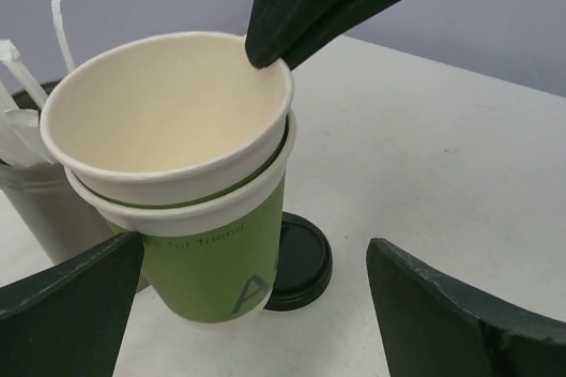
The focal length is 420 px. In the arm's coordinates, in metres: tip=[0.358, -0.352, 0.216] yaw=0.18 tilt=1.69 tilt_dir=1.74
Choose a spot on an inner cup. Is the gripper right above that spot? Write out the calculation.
Inner cup: pixel (167, 107)
Where the gripper would land: (252, 245)
Offset right in the picture ≈ -0.038 m
Offset up in the picture ≈ 0.064 m
Picture right, in the arm's axes = (cos(yaw), sin(yaw)) = (cos(0.18), sin(0.18)) = (0.984, 0.179)
Picture up, in the arm's axes = (-sin(yaw), cos(yaw)) = (-0.179, 0.984)
Move = offset right * picture right + offset up * picture up = -0.038 * (0.984, 0.179) + 0.064 * (-0.179, 0.984) = (-0.049, 0.056) m
New position = tip + move = (0.358, -0.352) + (-0.049, 0.056) = (0.309, -0.296) m
Length of the move = sqrt((-0.049)^2 + 0.056^2) = 0.074 m
Lined up (within 0.02 m)? 0.074 >= 0.02, so no
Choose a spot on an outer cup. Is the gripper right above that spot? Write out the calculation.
Outer cup: pixel (220, 258)
Where the gripper would land: (252, 245)
Offset right in the picture ≈ -0.013 m
Offset up in the picture ≈ 0.003 m
Picture right, in the arm's axes = (cos(yaw), sin(yaw)) = (cos(0.18), sin(0.18)) = (0.984, 0.179)
Picture up, in the arm's axes = (-sin(yaw), cos(yaw)) = (-0.179, 0.984)
Move = offset right * picture right + offset up * picture up = -0.013 * (0.984, 0.179) + 0.003 * (-0.179, 0.984) = (-0.013, 0.001) m
New position = tip + move = (0.358, -0.352) + (-0.013, 0.001) = (0.345, -0.351) m
Length of the move = sqrt((-0.013)^2 + 0.001^2) = 0.013 m
Lined up (within 0.02 m)? 0.013 < 0.02, so yes
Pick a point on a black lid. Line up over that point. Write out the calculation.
Black lid: pixel (303, 258)
Where the gripper would land: (252, 245)
Offset right in the picture ≈ 0.028 m
Offset up in the picture ≈ 0.124 m (measured in the arm's xy plane; from this camera angle, the point appears below the landing spot)
Picture right, in the arm's axes = (cos(yaw), sin(yaw)) = (cos(0.18), sin(0.18)) = (0.984, 0.179)
Picture up, in the arm's axes = (-sin(yaw), cos(yaw)) = (-0.179, 0.984)
Move = offset right * picture right + offset up * picture up = 0.028 * (0.984, 0.179) + 0.124 * (-0.179, 0.984) = (0.005, 0.127) m
New position = tip + move = (0.358, -0.352) + (0.005, 0.127) = (0.363, -0.225) m
Length of the move = sqrt(0.005^2 + 0.127^2) = 0.127 m
Lined up before the move (within 0.02 m)? 0.127 >= 0.02, so no
